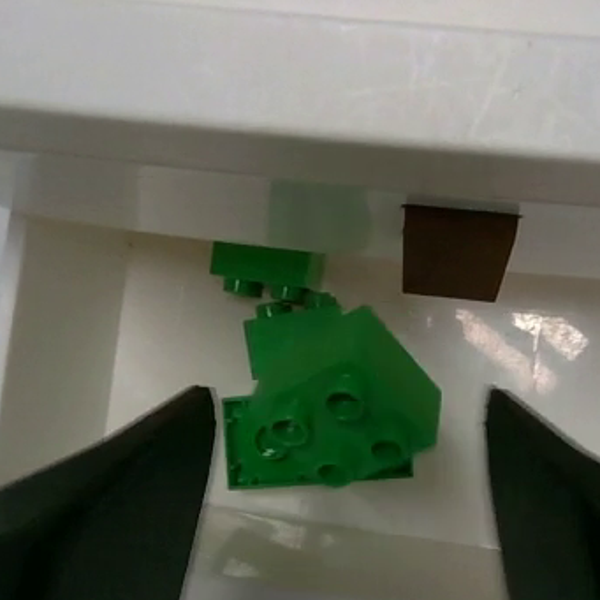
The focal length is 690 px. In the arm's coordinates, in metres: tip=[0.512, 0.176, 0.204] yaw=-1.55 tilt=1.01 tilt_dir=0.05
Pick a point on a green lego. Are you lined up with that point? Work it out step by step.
Green lego: pixel (247, 268)
Where the gripper would land if lowered vertically: (369, 405)
Gap right in the picture ≈ -0.039 m
Gap up in the picture ≈ 0.043 m
Picture right, in the arm's axes = (cos(yaw), sin(yaw)) = (cos(-1.55), sin(-1.55)) = (0.021, -1.000)
Picture up, in the arm's axes = (-sin(yaw), cos(yaw)) = (1.000, 0.021)
Move = gap right × picture right + gap up × picture up = -0.039 × (0.021, -1.000) + 0.043 × (1.000, 0.021) = (0.042, 0.040) m
Goal = tip + move = (0.512, 0.176) + (0.042, 0.040) = (0.554, 0.216) m
Length of the move = √(0.042² + 0.040²) = 0.058 m
Lined up (within 0.02 m)? 0.058 ≥ 0.02, so no
